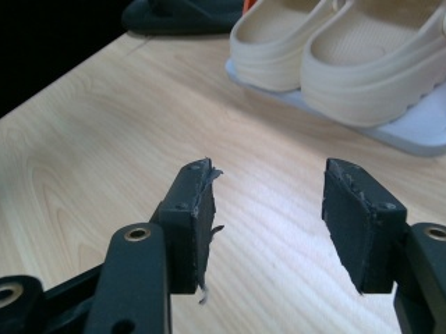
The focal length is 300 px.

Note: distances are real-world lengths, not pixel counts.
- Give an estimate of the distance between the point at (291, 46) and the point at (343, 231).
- Approximately 201 mm.
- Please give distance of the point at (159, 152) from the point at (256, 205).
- Approximately 124 mm.
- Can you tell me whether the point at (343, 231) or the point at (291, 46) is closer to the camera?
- The point at (343, 231).
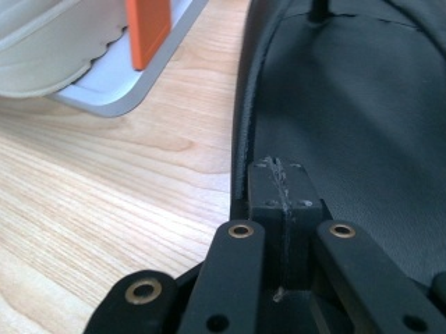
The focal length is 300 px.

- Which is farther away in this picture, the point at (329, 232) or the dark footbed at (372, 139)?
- The dark footbed at (372, 139).
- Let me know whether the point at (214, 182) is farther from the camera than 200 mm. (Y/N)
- N.
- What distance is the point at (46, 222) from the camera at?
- Approximately 179 mm.
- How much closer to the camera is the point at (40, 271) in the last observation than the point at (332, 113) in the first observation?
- 56 mm.
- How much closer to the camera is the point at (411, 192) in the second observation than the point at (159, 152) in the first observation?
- 194 mm.
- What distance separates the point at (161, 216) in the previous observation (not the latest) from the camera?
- Approximately 75 mm.
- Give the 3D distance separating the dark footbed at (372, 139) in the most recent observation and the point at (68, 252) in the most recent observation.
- Approximately 163 mm.
